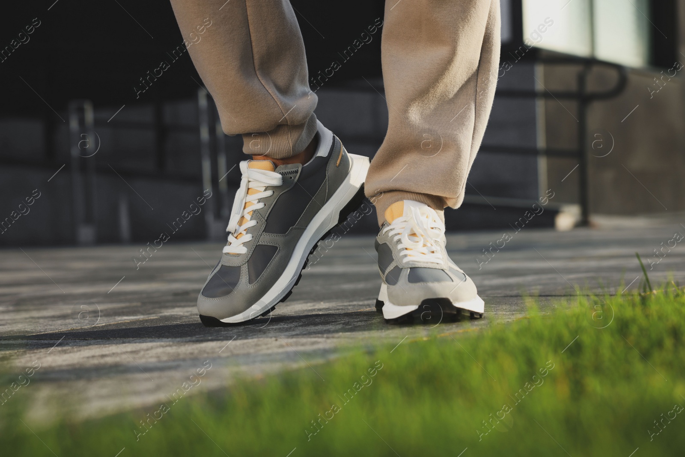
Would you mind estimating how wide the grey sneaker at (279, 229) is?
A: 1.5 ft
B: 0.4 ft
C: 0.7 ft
B
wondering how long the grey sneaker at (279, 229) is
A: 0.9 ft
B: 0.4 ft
A
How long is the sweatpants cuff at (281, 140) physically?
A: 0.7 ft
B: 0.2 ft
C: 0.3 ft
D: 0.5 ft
C
